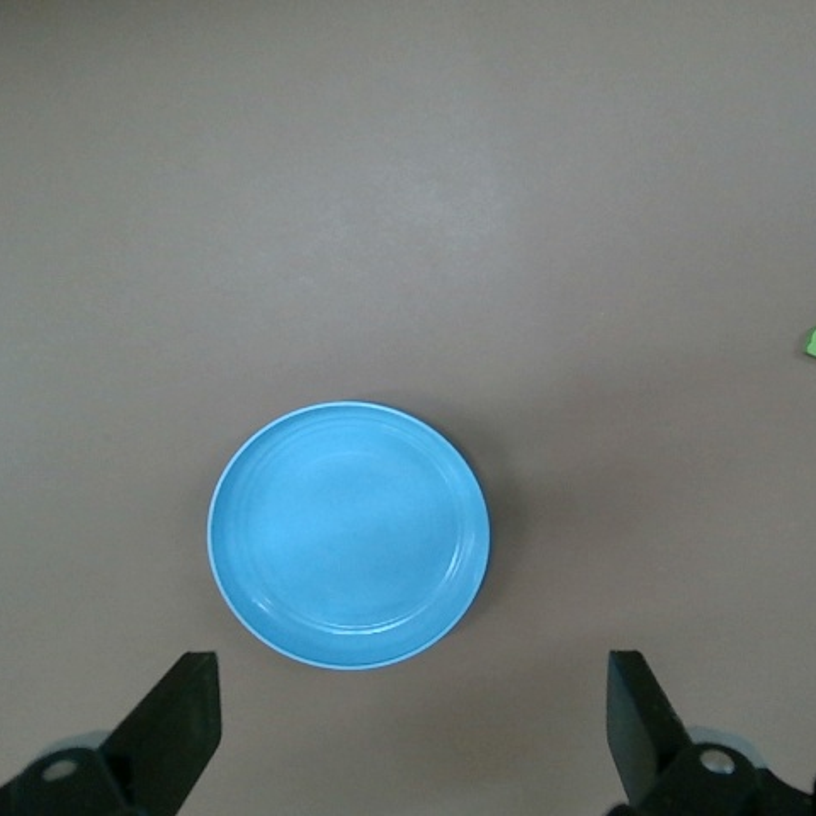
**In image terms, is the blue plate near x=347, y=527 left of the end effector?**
yes

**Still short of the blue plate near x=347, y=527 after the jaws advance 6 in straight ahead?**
yes

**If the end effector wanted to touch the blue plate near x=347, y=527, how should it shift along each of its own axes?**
2.8 in left; 1.9 in down; 12.3 in forward

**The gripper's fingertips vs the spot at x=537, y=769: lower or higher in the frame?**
higher

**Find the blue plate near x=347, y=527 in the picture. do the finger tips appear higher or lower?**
lower

